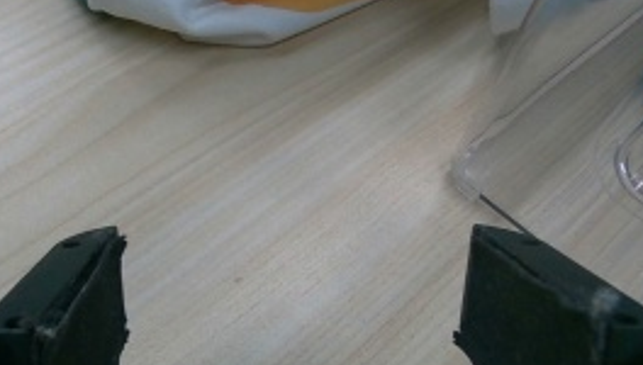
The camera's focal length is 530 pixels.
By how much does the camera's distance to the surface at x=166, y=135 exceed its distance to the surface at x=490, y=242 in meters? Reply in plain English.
Along the depth axis, the surface at x=166, y=135 lies beyond the surface at x=490, y=242 by 0.072 m.
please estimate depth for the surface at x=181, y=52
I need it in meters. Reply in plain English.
The surface at x=181, y=52 sits 0.186 m from the camera.
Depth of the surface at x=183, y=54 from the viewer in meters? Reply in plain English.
The distance between the camera and the surface at x=183, y=54 comes out to 0.186 m.
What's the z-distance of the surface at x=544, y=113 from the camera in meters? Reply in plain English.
The picture puts the surface at x=544, y=113 at a depth of 0.188 m.
